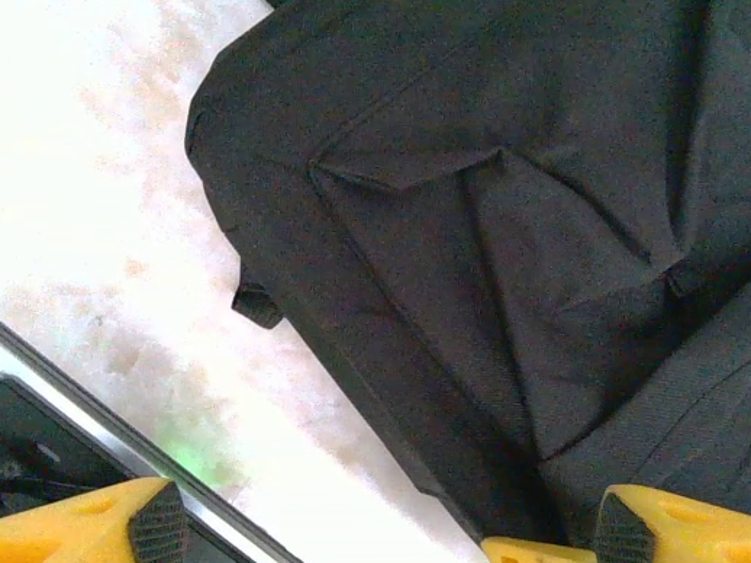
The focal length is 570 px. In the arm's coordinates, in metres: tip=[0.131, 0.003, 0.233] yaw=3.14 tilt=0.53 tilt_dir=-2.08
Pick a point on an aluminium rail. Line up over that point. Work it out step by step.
Aluminium rail: at (108, 420)
Where the gripper would land: (277, 364)
Gap right in the picture ≈ -0.086 m
Gap up in the picture ≈ -0.027 m
Picture right, in the arm's axes = (cos(yaw), sin(yaw)) = (cos(3.14), sin(3.14)) = (-1.000, 0.002)
Picture up, in the arm's axes = (-sin(yaw), cos(yaw)) = (-0.002, -1.000)
Move = gap right × picture right + gap up × picture up = -0.086 × (-1.000, 0.002) + (-0.027) × (-0.002, -1.000) = (0.086, 0.027) m
New position = tip + move = (0.131, 0.003) + (0.086, 0.027) = (0.217, 0.030) m
Length of the move = √(0.086² + 0.027²) = 0.090 m
Lined up to begin with (within 0.02 m)? 0.090 ≥ 0.02, so no
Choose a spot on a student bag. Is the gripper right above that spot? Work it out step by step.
Student bag: at (570, 196)
Where the gripper would land: (277, 364)
Gap right in the picture ≈ 0.094 m
Gap up in the picture ≈ 0.073 m
Picture right, in the arm's axes = (cos(yaw), sin(yaw)) = (cos(3.14), sin(3.14)) = (-1.000, 0.002)
Picture up, in the arm's axes = (-sin(yaw), cos(yaw)) = (-0.002, -1.000)
Move = gap right × picture right + gap up × picture up = 0.094 × (-1.000, 0.002) + 0.073 × (-0.002, -1.000) = (-0.094, -0.073) m
New position = tip + move = (0.131, 0.003) + (-0.094, -0.073) = (0.037, -0.070) m
Length of the move = √((-0.094)² + (-0.073)²) = 0.119 m
Lined up (within 0.02 m)? 0.119 ≥ 0.02, so no
